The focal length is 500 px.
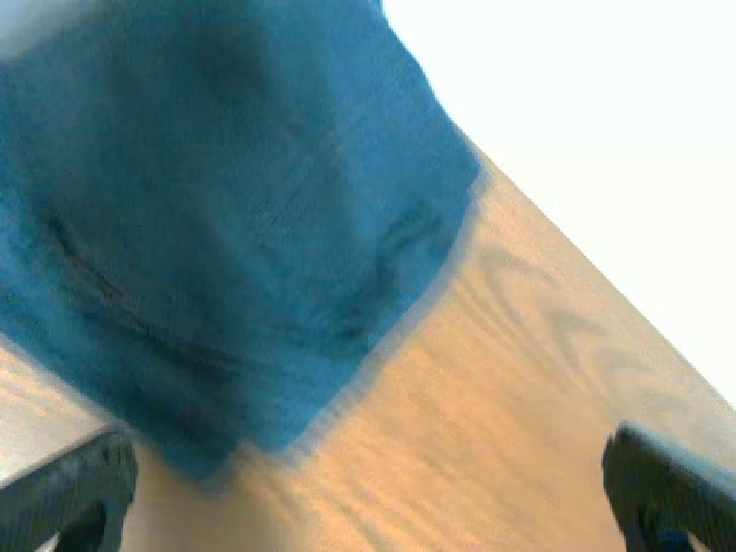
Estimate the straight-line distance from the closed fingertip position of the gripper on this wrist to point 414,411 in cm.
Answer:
30.8

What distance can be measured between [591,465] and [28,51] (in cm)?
57.8

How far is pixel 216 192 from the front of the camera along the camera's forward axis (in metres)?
0.270

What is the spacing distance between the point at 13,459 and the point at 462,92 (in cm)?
39.9

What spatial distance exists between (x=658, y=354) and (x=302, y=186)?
558 millimetres

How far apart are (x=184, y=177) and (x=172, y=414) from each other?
132 mm

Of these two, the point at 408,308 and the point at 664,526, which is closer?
the point at 664,526

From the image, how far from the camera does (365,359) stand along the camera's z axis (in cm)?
34.0

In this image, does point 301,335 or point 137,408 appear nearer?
point 137,408

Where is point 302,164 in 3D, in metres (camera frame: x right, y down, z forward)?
(-0.040, -0.068, 0.305)

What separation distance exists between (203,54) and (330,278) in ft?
0.466

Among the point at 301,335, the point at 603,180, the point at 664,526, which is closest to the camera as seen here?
the point at 664,526

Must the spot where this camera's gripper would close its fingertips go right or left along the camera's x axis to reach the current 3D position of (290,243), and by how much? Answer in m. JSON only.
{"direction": "left", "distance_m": 0.045}

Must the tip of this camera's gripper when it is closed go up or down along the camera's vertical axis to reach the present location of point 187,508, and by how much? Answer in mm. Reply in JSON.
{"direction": "down", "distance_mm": 100}

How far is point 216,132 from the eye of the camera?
10.60 inches

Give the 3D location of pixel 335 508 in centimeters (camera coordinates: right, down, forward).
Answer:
(-2.3, 15.9, 34.0)

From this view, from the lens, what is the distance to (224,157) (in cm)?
27.2

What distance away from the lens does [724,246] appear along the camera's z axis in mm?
468

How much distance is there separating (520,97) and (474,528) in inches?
14.20

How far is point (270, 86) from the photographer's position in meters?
0.286

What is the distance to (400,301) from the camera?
0.351 m

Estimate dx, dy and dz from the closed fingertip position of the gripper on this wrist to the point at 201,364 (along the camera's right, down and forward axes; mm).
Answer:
(-93, 15, 184)

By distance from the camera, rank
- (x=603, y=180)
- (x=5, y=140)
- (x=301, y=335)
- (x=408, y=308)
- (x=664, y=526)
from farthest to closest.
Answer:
(x=603, y=180) → (x=408, y=308) → (x=301, y=335) → (x=5, y=140) → (x=664, y=526)

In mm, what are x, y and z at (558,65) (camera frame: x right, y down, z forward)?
(144, -159, 373)

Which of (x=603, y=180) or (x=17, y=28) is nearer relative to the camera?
(x=17, y=28)

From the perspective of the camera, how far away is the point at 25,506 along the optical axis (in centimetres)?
6.5

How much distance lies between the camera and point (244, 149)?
0.919 feet
